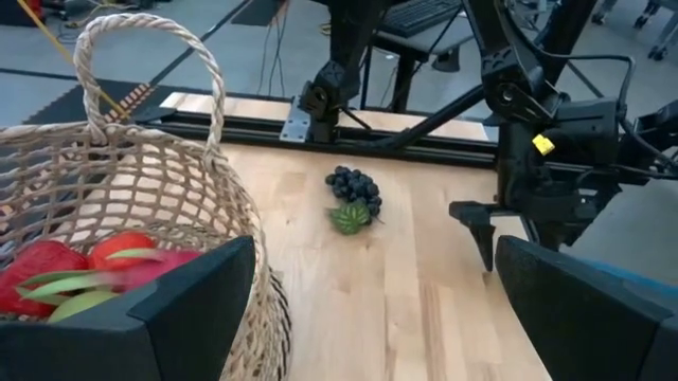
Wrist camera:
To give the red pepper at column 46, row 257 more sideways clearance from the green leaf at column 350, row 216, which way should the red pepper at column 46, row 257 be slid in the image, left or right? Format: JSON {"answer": "left"}
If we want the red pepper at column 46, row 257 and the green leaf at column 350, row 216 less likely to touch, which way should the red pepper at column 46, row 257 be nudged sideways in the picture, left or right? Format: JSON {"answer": "left"}
